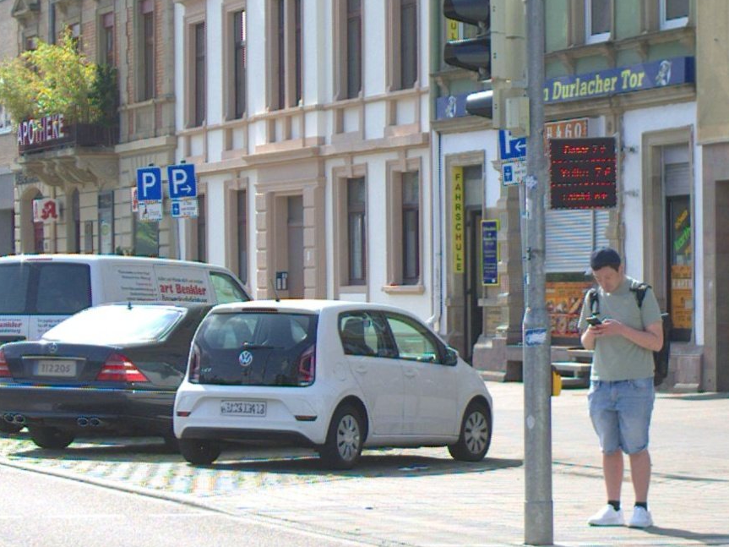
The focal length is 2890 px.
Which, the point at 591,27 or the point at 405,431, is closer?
the point at 405,431

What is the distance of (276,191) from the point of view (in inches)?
2229

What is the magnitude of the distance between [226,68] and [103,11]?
8491mm

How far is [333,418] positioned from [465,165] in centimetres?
2277

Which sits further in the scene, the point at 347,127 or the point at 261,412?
the point at 347,127

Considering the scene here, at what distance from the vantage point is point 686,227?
134 feet

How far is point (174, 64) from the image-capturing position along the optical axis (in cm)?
6328

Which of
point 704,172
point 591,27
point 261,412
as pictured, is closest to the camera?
point 261,412

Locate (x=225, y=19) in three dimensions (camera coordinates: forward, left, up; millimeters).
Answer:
(59554, 2845, 5189)

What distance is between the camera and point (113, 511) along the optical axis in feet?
64.7

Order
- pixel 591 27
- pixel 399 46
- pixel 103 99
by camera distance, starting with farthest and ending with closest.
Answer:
pixel 103 99, pixel 399 46, pixel 591 27

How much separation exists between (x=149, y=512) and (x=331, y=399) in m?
5.88

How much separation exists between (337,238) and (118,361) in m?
25.4

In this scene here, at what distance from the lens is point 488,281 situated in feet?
156

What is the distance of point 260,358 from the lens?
25646 millimetres

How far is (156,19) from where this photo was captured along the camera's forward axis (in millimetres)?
63722

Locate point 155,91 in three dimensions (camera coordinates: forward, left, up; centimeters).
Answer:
(6385, 461, 399)

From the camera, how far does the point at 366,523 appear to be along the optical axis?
18574 mm

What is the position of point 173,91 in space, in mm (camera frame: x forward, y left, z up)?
(63314, 4181, 3955)

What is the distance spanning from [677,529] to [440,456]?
28.1 feet

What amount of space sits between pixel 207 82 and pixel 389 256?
10660 mm

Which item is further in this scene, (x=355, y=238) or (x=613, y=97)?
(x=355, y=238)

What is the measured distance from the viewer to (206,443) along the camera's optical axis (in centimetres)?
2607
